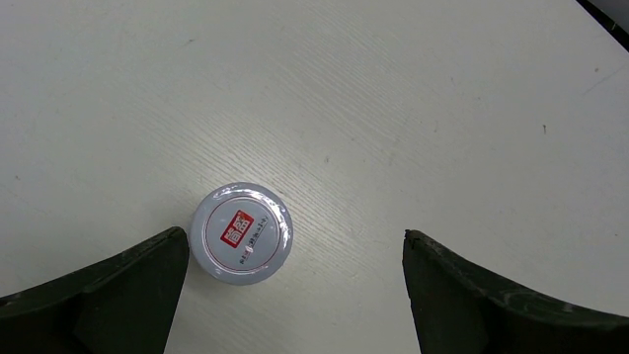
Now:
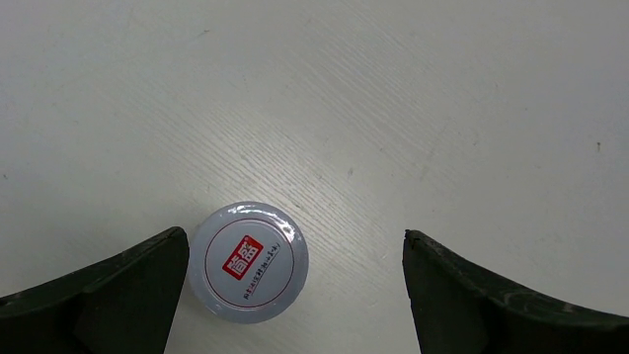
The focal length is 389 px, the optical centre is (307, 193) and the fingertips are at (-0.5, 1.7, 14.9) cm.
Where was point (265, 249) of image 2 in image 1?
[255, 221]
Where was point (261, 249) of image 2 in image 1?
[252, 222]
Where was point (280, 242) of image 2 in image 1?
[268, 215]
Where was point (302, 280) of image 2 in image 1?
[288, 247]
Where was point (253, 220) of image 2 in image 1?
[244, 197]
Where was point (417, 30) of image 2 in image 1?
[379, 32]
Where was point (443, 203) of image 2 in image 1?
[411, 184]
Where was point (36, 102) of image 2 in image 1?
[41, 110]
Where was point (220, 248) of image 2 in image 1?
[218, 222]
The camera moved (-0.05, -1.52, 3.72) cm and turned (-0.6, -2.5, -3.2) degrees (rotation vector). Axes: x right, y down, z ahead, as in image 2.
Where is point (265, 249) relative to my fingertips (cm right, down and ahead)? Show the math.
Same point in image 1: (255, 221)
Lens distortion: small
Corrected for the turn = (255, 221) rotated by (0.6, 2.5, 3.2) degrees = (271, 214)
Disparity in y = 214 - 249 = -35 px
Pixels from centre = 214 - 193 = 21 px
Depth = (focal length * move down - pixels from centre * move ahead) / disparity = (389 * (-1.52) - 21 * 3.72) / (-35) = (-591.28 - 78.12) / (-35) = -669.4 / (-35) = 19.1 cm
Right of the camera = (x - centre x) * depth / focal length = (265 - 307) * 19.1 / 389 = -2.1 cm
Down from the camera = (y - centre y) * depth / focal length = (249 - 193) * 19.1 / 389 = 2.7 cm
Offset = (right, down, depth) - fingertips = (-2.1, 2.7, 19.1) - (-0.5, 1.7, 14.9) = (-1.6, 1.0, 4.2) cm
Between the fingers? no
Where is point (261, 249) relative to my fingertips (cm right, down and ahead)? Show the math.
Same point in image 1: (252, 222)
Lens distortion: small
Corrected for the turn = (252, 222) rotated by (0.6, 2.5, 3.2) degrees = (268, 215)
Disparity in y = 215 - 249 = -34 px
Pixels from centre = 215 - 193 = 22 px
Depth = (focal length * move down - pixels from centre * move ahead) / disparity = (389 * (-1.52) - 22 * 3.72) / (-34) = (-591.28 - 81.84) / (-34) = -673.12 / (-34) = 19.8 cm
Right of the camera = (x - centre x) * depth / focal length = (261 - 307) * 19.8 / 389 = -2.3 cm
Down from the camera = (y - centre y) * depth / focal length = (249 - 193) * 19.8 / 389 = 2.9 cm
Offset = (right, down, depth) - fingertips = (-2.3, 2.9, 19.8) - (-0.5, 1.7, 14.9) = (-1.8, 1.2, 4.9) cm
Between the fingers? no
